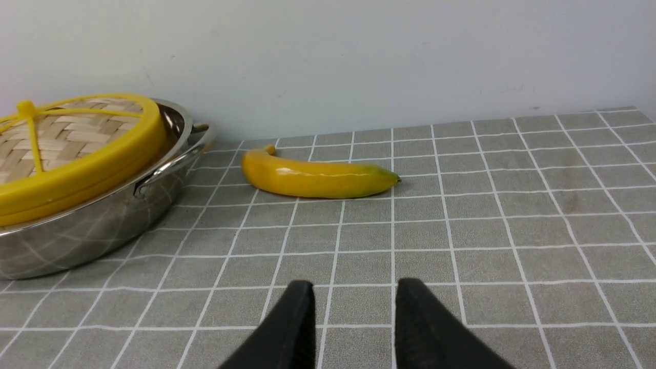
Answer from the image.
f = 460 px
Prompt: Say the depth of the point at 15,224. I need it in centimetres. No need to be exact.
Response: approximately 36 cm

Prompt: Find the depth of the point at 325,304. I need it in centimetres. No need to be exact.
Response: approximately 35 cm

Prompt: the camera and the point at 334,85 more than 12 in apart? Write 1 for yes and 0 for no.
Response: 1

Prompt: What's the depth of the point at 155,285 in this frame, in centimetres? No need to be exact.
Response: approximately 40 cm

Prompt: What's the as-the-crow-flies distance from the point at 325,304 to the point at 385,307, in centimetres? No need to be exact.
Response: approximately 5 cm

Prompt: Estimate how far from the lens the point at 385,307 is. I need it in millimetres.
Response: approximately 344 mm

